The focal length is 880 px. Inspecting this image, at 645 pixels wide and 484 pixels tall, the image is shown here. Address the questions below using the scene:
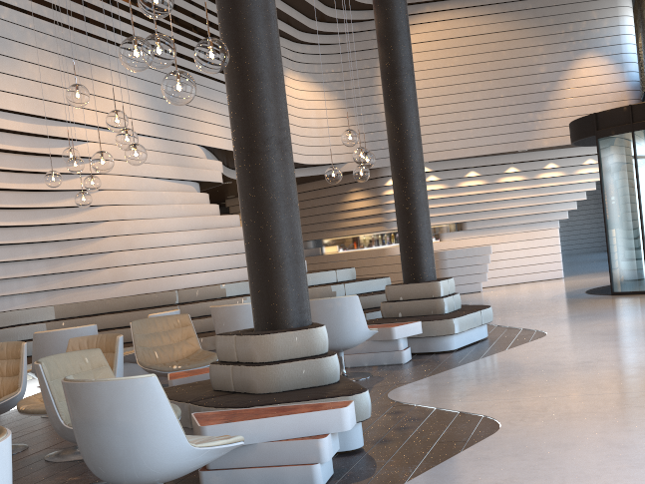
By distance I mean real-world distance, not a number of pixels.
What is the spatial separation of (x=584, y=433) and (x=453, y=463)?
845mm

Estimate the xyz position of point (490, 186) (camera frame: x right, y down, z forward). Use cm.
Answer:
(351, -115, 1840)

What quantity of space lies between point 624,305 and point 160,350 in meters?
6.72

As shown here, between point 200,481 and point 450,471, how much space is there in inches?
49.8

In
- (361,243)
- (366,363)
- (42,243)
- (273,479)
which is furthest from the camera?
(361,243)

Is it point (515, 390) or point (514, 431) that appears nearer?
point (514, 431)

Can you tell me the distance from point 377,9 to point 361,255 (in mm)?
9733

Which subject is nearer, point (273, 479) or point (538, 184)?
point (273, 479)

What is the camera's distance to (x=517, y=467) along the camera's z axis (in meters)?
4.27

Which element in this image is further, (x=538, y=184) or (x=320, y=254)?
(x=320, y=254)

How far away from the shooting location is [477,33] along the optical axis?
57.4 feet

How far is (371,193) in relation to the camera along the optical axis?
18303mm

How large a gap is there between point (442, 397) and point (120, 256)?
516 cm

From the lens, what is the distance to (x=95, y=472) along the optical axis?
363cm

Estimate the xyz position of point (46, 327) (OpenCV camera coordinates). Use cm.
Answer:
(-311, 97, 985)

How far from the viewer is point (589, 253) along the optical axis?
103 feet

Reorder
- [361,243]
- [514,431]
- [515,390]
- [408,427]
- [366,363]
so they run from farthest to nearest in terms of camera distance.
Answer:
[361,243] → [366,363] → [515,390] → [408,427] → [514,431]

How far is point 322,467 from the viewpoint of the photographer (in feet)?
14.2

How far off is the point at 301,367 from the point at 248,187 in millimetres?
1174

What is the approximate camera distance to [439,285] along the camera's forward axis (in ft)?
30.9

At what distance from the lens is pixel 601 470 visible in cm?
405

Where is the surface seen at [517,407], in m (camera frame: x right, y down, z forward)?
(1.28, 1.09, 5.73)

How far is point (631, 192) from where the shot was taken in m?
13.0
